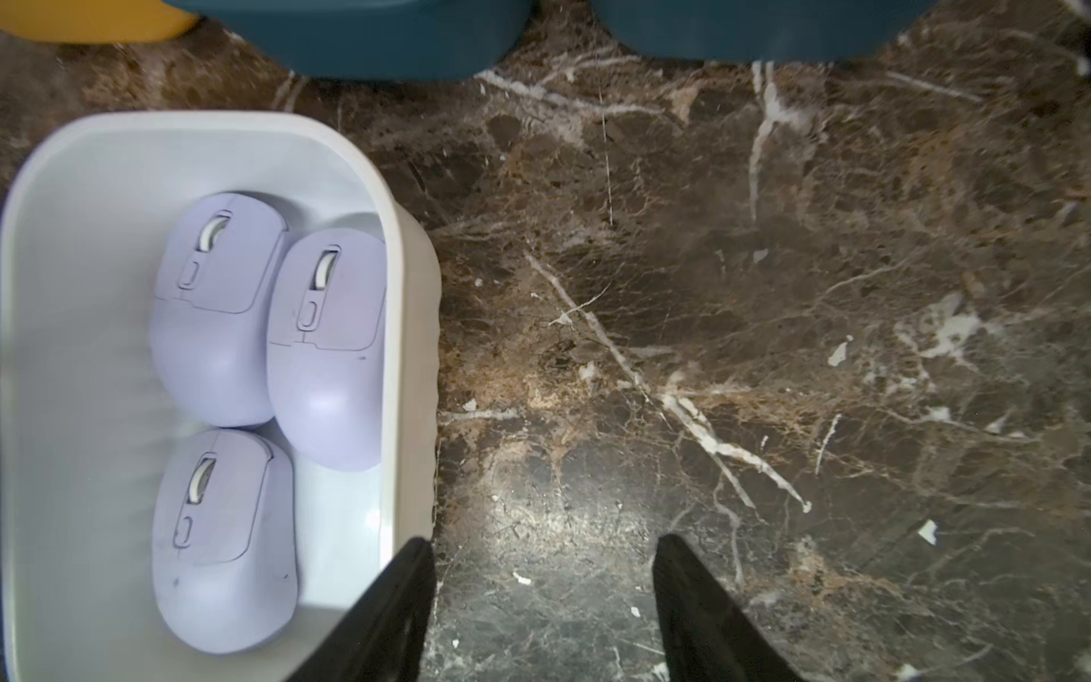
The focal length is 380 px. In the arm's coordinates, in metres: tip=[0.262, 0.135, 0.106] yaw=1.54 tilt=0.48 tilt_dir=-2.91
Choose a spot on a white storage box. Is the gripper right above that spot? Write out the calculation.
White storage box: at (92, 424)
Going straight down, the gripper lands at: (571, 449)
Error right in the image: about -0.229 m
Error up in the image: about 0.010 m
Image right, in the arm's axes = (cos(yaw), sin(yaw)) = (cos(1.54), sin(1.54)) = (0.031, 1.000)
Image up, in the arm's axes = (-sin(yaw), cos(yaw)) = (-1.000, 0.031)
Move = error right * image right + error up * image up = -0.229 * (0.031, 1.000) + 0.010 * (-1.000, 0.031) = (-0.017, -0.229) m
New position = tip + move = (0.262, 0.135) + (-0.017, -0.229) = (0.245, -0.094) m
Distance to move = sqrt((-0.017)^2 + (-0.229)^2) = 0.230 m
Lined up (within 0.02 m)? 0.230 >= 0.02, so no
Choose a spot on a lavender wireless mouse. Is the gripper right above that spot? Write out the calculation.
Lavender wireless mouse: at (229, 237)
Going straight down, the gripper lands at: (571, 449)
Error right in the image: about -0.156 m
Error up in the image: about 0.093 m
Image right, in the arm's axes = (cos(yaw), sin(yaw)) = (cos(1.54), sin(1.54)) = (0.031, 1.000)
Image up, in the arm's axes = (-sin(yaw), cos(yaw)) = (-1.000, 0.031)
Move = error right * image right + error up * image up = -0.156 * (0.031, 1.000) + 0.093 * (-1.000, 0.031) = (-0.098, -0.153) m
New position = tip + move = (0.262, 0.135) + (-0.098, -0.153) = (0.164, -0.018) m
Distance to move = sqrt((-0.098)^2 + (-0.153)^2) = 0.182 m
Lined up (within 0.02 m)? 0.182 >= 0.02, so no
